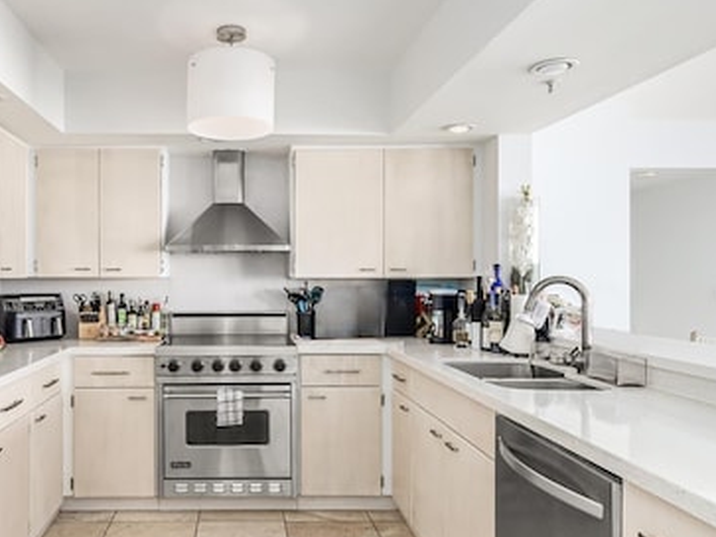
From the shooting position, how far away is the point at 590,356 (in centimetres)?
240

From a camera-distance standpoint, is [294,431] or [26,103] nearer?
[26,103]

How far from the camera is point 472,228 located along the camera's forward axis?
3.76m

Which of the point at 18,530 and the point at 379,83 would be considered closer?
the point at 18,530

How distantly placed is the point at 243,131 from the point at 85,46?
1092 mm

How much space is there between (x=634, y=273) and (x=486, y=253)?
3.69 meters

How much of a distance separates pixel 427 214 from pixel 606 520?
2480 mm

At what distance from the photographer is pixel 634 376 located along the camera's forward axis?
2225 mm

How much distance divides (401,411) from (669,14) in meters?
2.14

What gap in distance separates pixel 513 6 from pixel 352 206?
179cm

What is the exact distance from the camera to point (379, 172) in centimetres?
366

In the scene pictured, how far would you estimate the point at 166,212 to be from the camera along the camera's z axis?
11.6 feet

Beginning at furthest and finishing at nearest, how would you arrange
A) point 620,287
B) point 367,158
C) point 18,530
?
point 620,287 → point 367,158 → point 18,530

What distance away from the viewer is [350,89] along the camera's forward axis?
11.2ft

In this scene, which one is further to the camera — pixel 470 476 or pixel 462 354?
pixel 462 354

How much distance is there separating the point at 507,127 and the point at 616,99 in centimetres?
158

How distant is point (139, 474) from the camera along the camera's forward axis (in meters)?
3.00

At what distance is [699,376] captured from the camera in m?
1.97

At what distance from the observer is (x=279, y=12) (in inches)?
101

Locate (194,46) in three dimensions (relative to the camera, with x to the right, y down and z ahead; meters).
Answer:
(-0.88, -1.18, 2.83)

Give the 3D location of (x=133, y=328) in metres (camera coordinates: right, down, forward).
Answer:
(-1.51, 0.40, 3.43)

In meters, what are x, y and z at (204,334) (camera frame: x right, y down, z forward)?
(-1.09, 0.47, 3.69)

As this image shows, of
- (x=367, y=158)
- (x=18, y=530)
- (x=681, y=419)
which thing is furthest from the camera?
(x=367, y=158)
